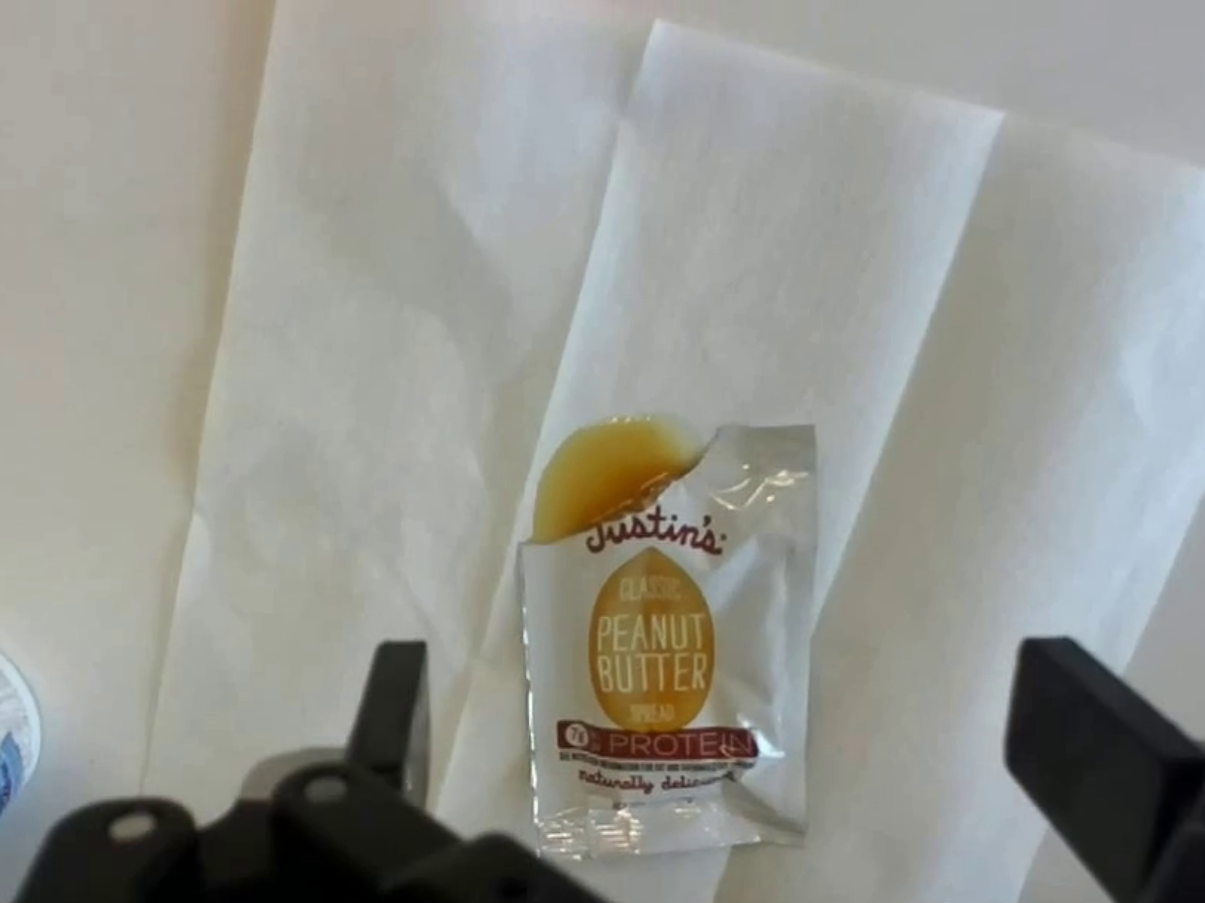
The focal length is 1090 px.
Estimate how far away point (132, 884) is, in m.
0.099
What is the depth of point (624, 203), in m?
0.244
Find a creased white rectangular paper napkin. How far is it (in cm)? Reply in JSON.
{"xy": [1130, 279], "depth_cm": 24.2}
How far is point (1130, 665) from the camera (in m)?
0.271
